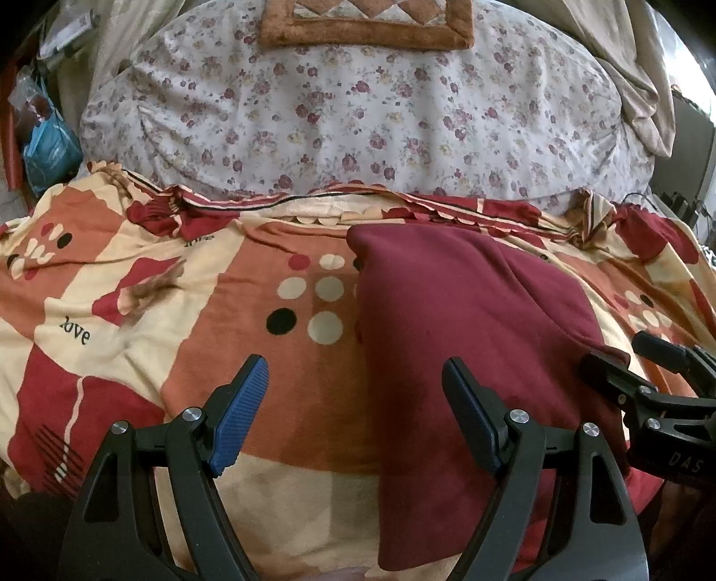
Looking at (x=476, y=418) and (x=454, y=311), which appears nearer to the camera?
(x=476, y=418)

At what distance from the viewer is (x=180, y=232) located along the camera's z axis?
35.6 centimetres

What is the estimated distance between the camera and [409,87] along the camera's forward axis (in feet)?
1.249

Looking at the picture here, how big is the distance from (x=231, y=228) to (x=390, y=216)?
0.246 metres

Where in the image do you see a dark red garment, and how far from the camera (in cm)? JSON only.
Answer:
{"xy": [453, 331], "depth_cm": 15.5}

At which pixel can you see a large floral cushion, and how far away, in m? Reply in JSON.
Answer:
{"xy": [359, 112], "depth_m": 0.392}

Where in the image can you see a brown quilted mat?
[366,22]

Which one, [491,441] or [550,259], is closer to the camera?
[491,441]

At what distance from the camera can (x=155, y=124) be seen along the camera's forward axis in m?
0.378

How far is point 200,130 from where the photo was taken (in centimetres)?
39.6

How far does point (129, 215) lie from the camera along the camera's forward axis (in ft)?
1.079

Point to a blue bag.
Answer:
[49, 147]

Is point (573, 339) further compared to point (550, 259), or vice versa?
point (550, 259)

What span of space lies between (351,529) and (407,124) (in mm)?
520

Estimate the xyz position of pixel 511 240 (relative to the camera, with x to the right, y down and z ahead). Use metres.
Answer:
(0.253, -0.085, 0.389)

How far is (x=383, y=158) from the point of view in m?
0.413

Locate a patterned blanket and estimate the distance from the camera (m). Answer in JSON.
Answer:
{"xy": [179, 313], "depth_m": 0.239}

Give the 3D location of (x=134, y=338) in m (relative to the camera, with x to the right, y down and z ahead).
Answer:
(-0.210, 0.043, 0.199)

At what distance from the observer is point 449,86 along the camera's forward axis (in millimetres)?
372

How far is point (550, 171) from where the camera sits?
0.416 meters

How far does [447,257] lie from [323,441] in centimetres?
16.4

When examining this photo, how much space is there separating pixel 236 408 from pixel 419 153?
45.4 centimetres
